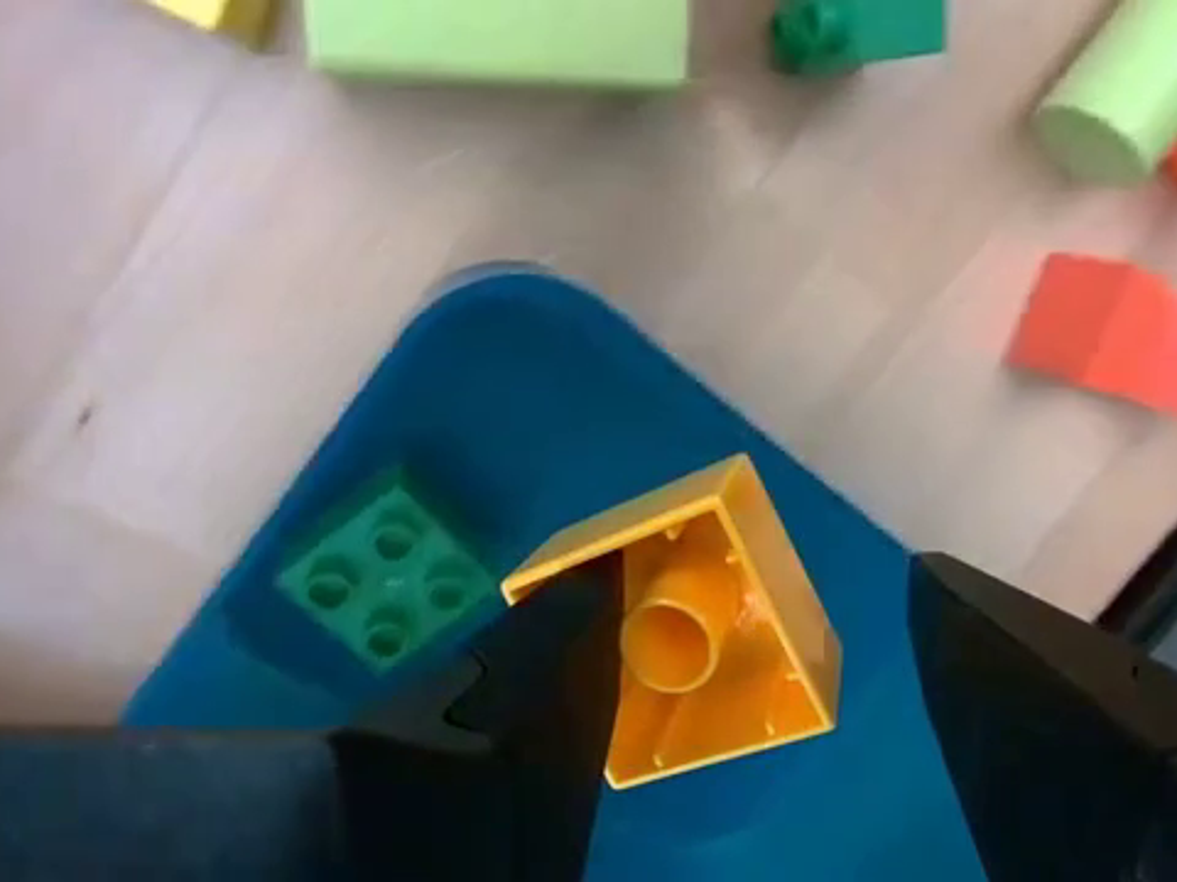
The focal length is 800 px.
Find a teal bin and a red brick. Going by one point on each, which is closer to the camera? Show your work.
Teal bin: pixel (496, 442), depth ~ 18.1 cm
Red brick: pixel (1153, 344), depth ~ 20.1 cm
Compare the depths: 18.1 < 20.1
Closer to the camera: teal bin
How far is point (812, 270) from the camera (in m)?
0.189
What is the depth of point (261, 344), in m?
0.159
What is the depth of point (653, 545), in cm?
10.6
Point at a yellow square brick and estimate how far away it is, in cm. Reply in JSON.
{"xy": [692, 630], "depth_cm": 10.4}
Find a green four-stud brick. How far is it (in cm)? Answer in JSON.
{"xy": [386, 572], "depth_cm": 16.1}
